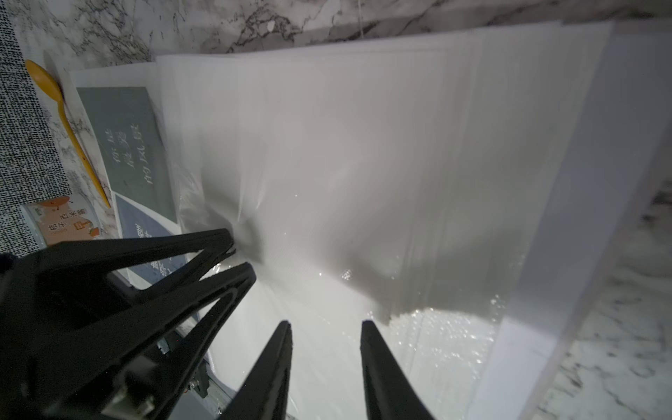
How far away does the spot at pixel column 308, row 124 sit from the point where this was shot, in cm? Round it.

Its depth is about 11 centimeters.

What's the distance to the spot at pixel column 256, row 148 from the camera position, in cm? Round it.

Close to 12 centimeters.

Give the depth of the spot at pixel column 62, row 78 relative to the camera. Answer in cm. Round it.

Estimated at 28 centimeters.

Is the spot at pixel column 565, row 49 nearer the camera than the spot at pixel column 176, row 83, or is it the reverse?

Going with the spot at pixel column 565, row 49.

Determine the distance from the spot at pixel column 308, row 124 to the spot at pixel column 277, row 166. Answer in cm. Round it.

Straight line: 3 centimeters.

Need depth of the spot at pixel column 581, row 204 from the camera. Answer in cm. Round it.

The spot at pixel column 581, row 204 sits about 7 centimeters away.

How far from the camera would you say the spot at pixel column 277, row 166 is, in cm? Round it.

I'd estimate 12 centimeters.

